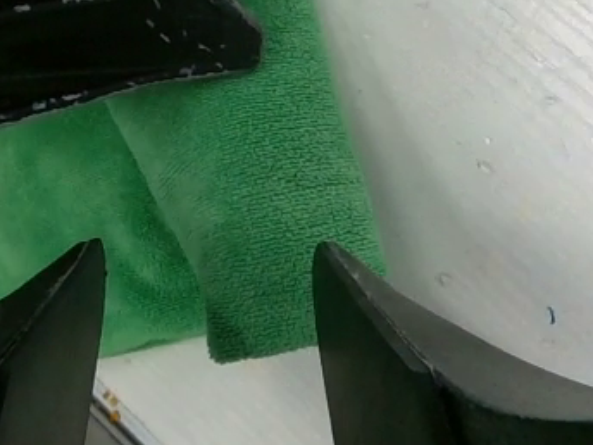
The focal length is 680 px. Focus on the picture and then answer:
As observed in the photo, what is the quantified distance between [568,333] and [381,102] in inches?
3.36

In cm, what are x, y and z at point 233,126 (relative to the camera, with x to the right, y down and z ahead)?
(-1.6, -2.4, 17.1)

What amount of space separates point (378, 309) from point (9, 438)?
55mm

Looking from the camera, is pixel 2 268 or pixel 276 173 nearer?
pixel 276 173

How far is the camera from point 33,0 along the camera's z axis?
0.423 ft

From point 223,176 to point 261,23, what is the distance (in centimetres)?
4.2

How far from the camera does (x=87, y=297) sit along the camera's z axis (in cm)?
12.5

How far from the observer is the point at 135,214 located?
0.691 ft

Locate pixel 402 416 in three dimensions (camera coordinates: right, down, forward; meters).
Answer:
(0.012, 0.023, 0.085)

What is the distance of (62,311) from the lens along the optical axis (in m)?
0.107

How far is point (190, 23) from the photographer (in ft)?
0.493

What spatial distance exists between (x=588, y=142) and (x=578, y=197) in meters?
0.016

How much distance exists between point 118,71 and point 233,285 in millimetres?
59

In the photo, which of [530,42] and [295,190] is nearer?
[295,190]

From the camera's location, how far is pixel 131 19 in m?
0.143

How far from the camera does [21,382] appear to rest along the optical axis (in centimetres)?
8.4

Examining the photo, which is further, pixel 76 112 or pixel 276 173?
pixel 76 112

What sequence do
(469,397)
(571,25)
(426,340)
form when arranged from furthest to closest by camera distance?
(571,25) > (426,340) > (469,397)

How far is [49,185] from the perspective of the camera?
0.216 metres

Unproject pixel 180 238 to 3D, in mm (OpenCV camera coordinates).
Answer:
(-31, 4, 178)

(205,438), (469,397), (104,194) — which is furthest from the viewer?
(205,438)

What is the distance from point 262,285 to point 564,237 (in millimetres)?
91

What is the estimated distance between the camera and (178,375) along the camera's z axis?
24.2cm
